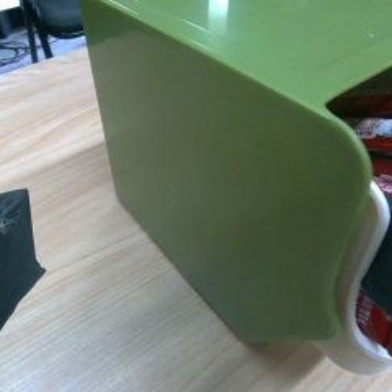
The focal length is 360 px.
<question>Length of the straight line joining the white inner tray at x=363, y=270 and the green cover at x=239, y=164?</question>
<answer>Roughly 4.4 centimeters.</answer>
<question>Need the closer of the green cover at x=239, y=164 and the white inner tray at x=363, y=270 to the camera.</question>
<answer>The white inner tray.</answer>
<question>Going by depth from the camera, is the surface at x=260, y=186 the nearer one relative to the surface at x=30, y=302? Write 1 for yes and 0 for no.</question>
<answer>1</answer>
<question>How far would I have to move to get from the surface at x=30, y=302 to the surface at x=340, y=280 in a straight line?</question>
<answer>Roughly 15.6 centimeters.</answer>
<question>depth from camera for the surface at x=340, y=280</question>
<answer>Roughly 9.7 centimeters.</answer>
<question>Camera-to-surface at x=90, y=302 range?</question>
<answer>Roughly 18.3 centimeters.</answer>
